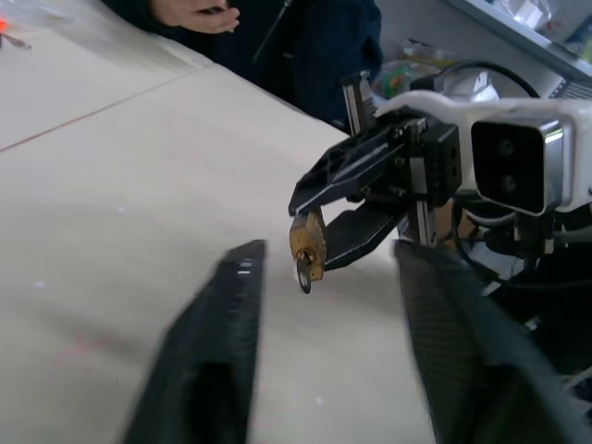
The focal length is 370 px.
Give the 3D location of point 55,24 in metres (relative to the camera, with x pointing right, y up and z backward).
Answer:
(-0.330, 0.272, -0.491)

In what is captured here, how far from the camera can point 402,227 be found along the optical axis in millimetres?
206

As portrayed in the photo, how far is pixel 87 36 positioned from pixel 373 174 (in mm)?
533

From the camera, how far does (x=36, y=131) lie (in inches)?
12.25

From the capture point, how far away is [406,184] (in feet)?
0.61

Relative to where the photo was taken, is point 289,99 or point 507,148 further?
point 289,99

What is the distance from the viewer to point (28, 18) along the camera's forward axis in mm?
458

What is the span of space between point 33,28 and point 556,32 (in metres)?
1.48

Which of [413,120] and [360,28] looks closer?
[413,120]

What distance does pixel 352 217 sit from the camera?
0.648 ft

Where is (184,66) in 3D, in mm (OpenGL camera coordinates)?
(-187, 264, -606)

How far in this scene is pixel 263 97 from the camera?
67.6 centimetres

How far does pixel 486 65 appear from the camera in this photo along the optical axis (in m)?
0.25

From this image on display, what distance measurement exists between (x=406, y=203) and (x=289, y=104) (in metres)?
0.58

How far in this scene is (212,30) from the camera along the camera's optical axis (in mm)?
574

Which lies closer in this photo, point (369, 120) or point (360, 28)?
point (369, 120)

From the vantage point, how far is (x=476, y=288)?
0.08 m

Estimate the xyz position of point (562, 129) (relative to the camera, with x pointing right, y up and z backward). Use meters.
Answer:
(0.108, 0.039, -0.146)

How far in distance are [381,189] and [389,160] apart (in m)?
0.02

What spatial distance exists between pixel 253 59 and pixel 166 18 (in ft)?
0.57

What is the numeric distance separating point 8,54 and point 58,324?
13.74 inches
